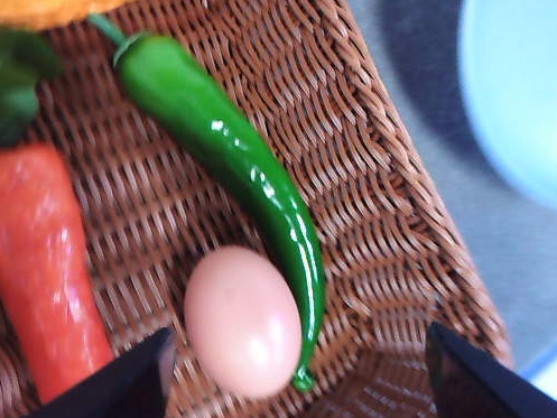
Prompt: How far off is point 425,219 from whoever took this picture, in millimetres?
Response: Roughly 219 mm from the viewpoint.

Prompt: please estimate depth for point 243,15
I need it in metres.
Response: Point 243,15 sits about 0.247 m away.

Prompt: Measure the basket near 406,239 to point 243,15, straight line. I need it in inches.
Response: I get 5.2 in.

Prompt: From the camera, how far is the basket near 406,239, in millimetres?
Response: 226 mm or so.

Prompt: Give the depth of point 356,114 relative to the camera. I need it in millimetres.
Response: 223 mm or so.

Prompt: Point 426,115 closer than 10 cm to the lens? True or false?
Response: False.

